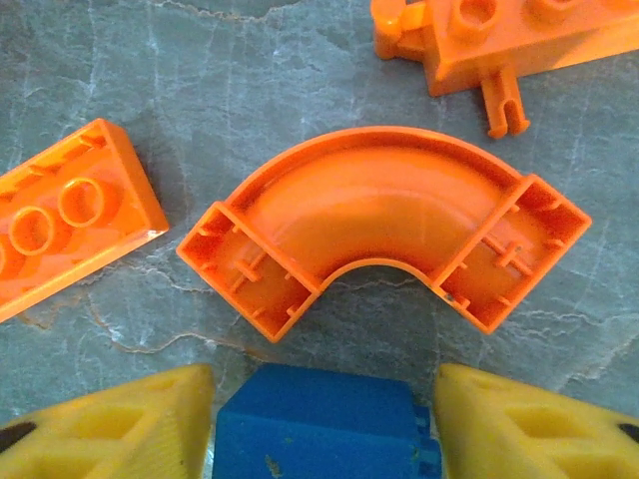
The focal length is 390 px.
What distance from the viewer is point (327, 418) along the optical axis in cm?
7.5

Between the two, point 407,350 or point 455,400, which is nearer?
point 455,400

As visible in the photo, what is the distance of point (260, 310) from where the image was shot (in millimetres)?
87

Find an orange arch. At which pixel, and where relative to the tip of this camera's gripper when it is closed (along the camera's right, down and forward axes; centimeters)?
[384,214], offset (1.4, -4.0, -0.4)

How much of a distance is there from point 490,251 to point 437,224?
12 millimetres

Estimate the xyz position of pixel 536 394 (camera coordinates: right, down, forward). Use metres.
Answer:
(0.041, 0.030, 0.074)

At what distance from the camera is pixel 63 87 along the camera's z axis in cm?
11.5

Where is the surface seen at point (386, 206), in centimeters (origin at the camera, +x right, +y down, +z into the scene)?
(1.4, -0.7, 8.9)

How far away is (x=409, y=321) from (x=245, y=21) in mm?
93

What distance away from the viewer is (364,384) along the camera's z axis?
0.311 ft

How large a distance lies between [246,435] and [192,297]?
0.149 ft

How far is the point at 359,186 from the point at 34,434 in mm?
75

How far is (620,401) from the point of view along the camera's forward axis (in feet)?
0.30

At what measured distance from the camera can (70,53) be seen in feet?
0.38

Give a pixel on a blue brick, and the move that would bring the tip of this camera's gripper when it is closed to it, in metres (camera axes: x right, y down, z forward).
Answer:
(319, 413), offset (-0.001, 0.000, -0.016)

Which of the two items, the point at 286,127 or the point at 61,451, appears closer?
the point at 61,451

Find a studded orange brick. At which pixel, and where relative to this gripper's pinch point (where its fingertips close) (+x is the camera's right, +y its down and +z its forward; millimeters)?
(70, 225), offset (-69, -38, 12)

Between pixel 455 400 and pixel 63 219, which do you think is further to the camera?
pixel 63 219

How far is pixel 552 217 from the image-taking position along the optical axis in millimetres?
81

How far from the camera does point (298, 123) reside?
10.5cm
